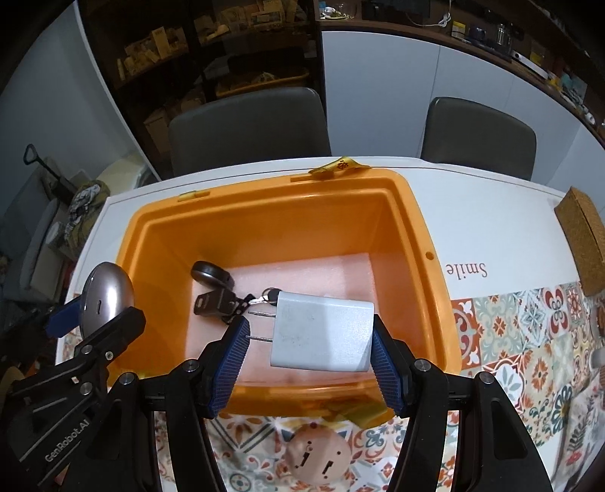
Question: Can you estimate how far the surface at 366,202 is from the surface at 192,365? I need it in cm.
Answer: 20.1 centimetres

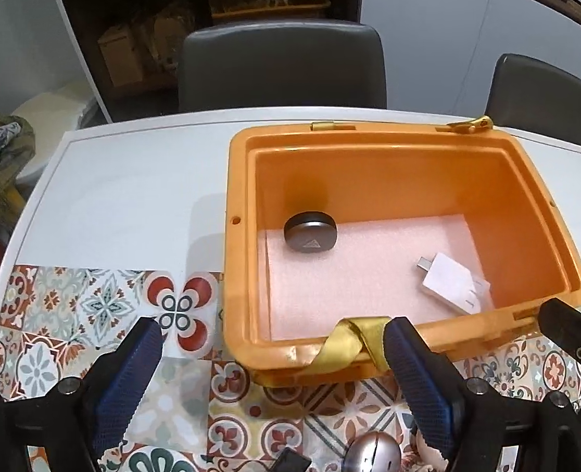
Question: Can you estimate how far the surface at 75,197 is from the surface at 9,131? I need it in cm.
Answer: 87.5 centimetres

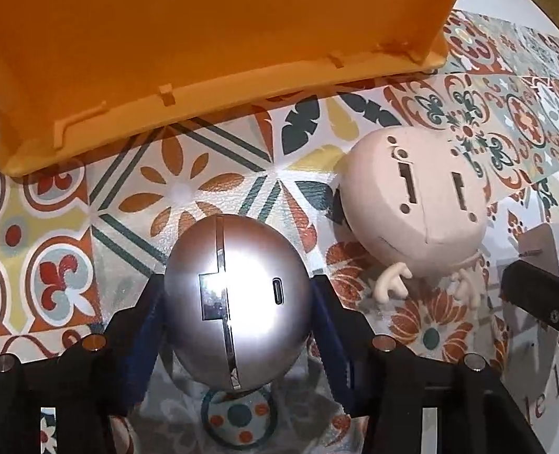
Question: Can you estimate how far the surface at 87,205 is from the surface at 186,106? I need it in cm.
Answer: 6.7 centimetres

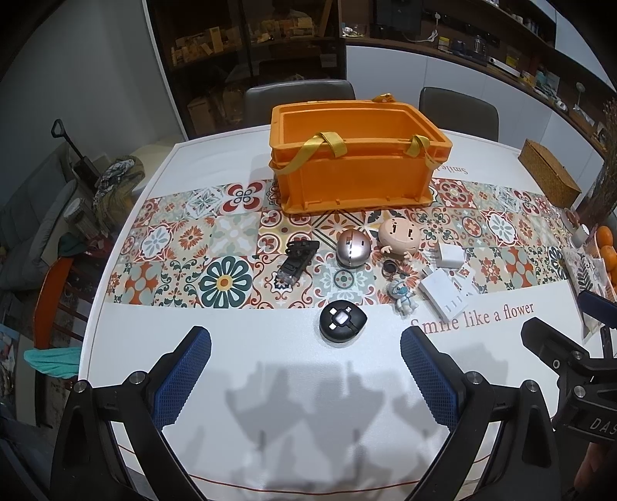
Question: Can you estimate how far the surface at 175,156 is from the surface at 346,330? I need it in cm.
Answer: 70.7 centimetres

